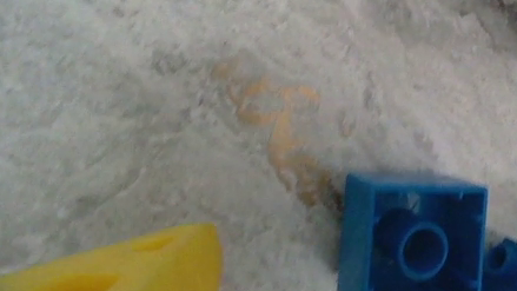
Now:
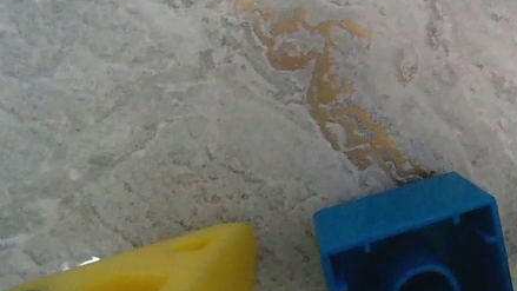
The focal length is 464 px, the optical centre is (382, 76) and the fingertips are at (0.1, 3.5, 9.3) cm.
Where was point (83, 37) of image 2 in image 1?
[81, 95]
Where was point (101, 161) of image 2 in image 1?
[87, 201]
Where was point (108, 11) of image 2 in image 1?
[105, 74]
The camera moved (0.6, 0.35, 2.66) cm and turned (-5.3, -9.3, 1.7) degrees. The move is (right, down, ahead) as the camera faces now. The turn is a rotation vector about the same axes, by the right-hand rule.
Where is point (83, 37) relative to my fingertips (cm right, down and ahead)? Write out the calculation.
In image 1: (81, 95)
Lens distortion: small
Corrected for the turn = (81, 95) rotated by (5.3, 9.3, -1.7) degrees = (179, 59)
Shift in x = 179 - 83 = 96 px
Pixels from centre = 179 - 382 = -203 px
Depth = (focal length * move right - pixels from centre * move ahead) / shift = (464 * 0.6 - (-203) * 2.66) / 96 = (278.4 - (-539.98)) / 96 = 818.38 / 96 = 8.5 cm
Right of the camera = (x - centre x) * depth / focal length = (83 - 382) * 8.5 / 464 = -5.5 cm
Down from the camera = (y - centre y) * depth / focal length = (37 - 76) * 8.5 / 464 = -0.7 cm
Offset = (right, down, depth) - fingertips = (-5.5, -0.7, 8.5) - (0.1, 3.5, 9.3) = (-5.6, -4.2, -0.8) cm
Would closing now pinch that exact spot? no
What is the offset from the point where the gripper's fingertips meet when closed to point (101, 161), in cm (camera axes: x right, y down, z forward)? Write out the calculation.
In image 1: (87, 201)
Lens distortion: small
Corrected for the turn = (87, 201) rotated by (5.3, 9.3, -1.7) degrees = (191, 154)
Shift in x = 191 - 101 = 90 px
Pixels from centre = 191 - 382 = -191 px
Depth = (focal length * move right - pixels from centre * move ahead) / shift = (464 * 0.6 - (-191) * 2.66) / 90 = (278.4 - (-508.06)) / 90 = 786.46 / 90 = 8.7 cm
Right of the camera = (x - centre x) * depth / focal length = (101 - 382) * 8.7 / 464 = -5.3 cm
Down from the camera = (y - centre y) * depth / focal length = (161 - 76) * 8.7 / 464 = 1.6 cm
Offset = (right, down, depth) - fingertips = (-5.3, 1.6, 8.7) - (0.1, 3.5, 9.3) = (-5.4, -1.9, -0.6) cm
Would closing now pinch that exact spot? no
